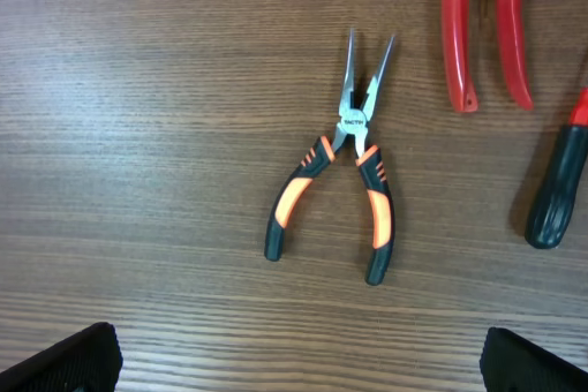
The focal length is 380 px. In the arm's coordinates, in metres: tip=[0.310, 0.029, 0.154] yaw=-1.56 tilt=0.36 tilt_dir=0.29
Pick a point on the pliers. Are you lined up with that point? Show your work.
Pliers: pixel (353, 125)
Where the gripper would land: (325, 237)
Error right in the picture ≈ 0.017 m
Error up in the picture ≈ 0.075 m
Picture right, in the arm's axes = (cos(yaw), sin(yaw)) = (cos(-1.56), sin(-1.56)) = (0.011, -1.000)
Picture up, in the arm's axes = (-sin(yaw), cos(yaw)) = (1.000, 0.011)
Move = error right * picture right + error up * picture up = 0.017 * (0.011, -1.000) + 0.075 * (1.000, 0.011) = (0.075, -0.016) m
Target = tip + move = (0.310, 0.029) + (0.075, -0.016) = (0.385, 0.013) m
Length of the move = sqrt(0.075^2 + (-0.016)^2) = 0.077 m
Lined up (within 0.02 m)? 0.077 >= 0.02, so no
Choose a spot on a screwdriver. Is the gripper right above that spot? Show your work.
Screwdriver: pixel (550, 213)
Where the gripper would land: (325, 237)
Error right in the picture ≈ 0.134 m
Error up in the picture ≈ 0.021 m
Picture right, in the arm's axes = (cos(yaw), sin(yaw)) = (cos(-1.56), sin(-1.56)) = (0.011, -1.000)
Picture up, in the arm's axes = (-sin(yaw), cos(yaw)) = (1.000, 0.011)
Move = error right * picture right + error up * picture up = 0.134 * (0.011, -1.000) + 0.021 * (1.000, 0.011) = (0.022, -0.134) m
Target = tip + move = (0.310, 0.029) + (0.022, -0.134) = (0.332, -0.105) m
Length of the move = sqrt(0.022^2 + (-0.134)^2) = 0.136 m
Lined up (within 0.02 m)? 0.136 >= 0.02, so no
